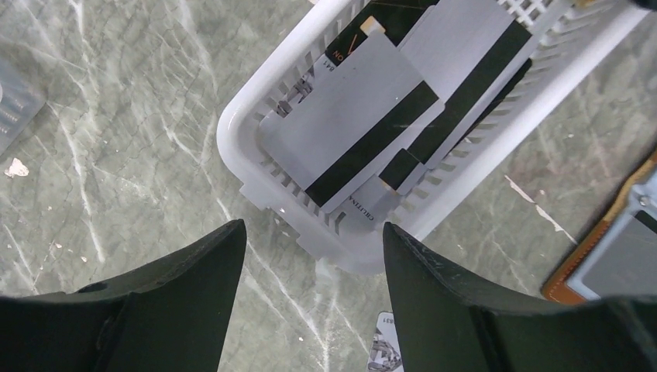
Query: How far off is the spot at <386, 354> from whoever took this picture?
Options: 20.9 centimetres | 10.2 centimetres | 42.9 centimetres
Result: 20.9 centimetres
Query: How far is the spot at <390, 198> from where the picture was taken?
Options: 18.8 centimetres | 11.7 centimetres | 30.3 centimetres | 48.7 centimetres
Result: 18.8 centimetres
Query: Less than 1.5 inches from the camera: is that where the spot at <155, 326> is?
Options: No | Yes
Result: No
